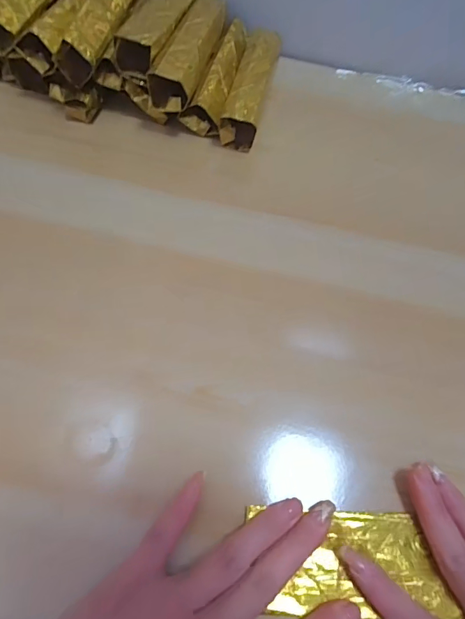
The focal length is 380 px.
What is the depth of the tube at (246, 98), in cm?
33.6
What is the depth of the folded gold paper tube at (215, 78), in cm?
34.0
